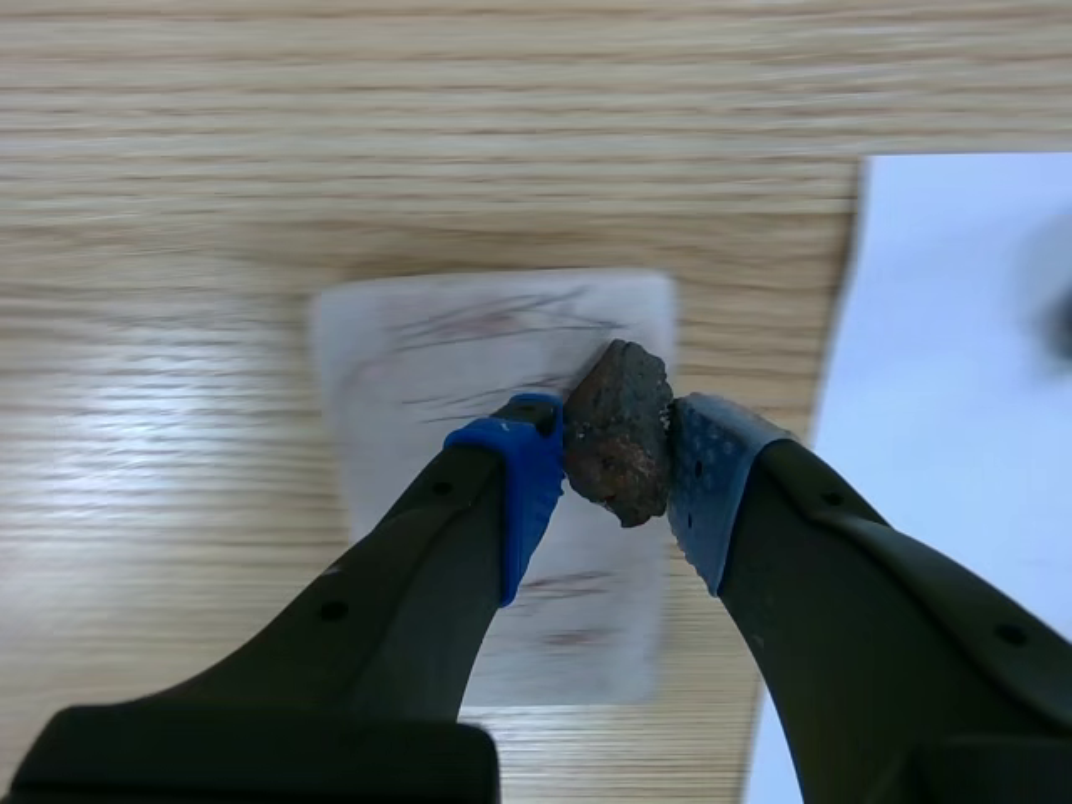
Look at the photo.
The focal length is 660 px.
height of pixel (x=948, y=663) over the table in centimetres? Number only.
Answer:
6.7
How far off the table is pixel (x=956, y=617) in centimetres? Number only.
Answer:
6.4
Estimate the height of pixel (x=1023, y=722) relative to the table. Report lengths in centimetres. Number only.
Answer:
7.5
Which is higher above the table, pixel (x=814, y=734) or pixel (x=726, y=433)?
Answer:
pixel (x=814, y=734)
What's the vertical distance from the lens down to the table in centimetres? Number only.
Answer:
11.6
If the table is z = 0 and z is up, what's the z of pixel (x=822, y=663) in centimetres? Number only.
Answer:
5.2
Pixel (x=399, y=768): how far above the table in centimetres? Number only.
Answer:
8.8
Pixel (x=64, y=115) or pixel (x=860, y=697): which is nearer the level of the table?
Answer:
pixel (x=64, y=115)
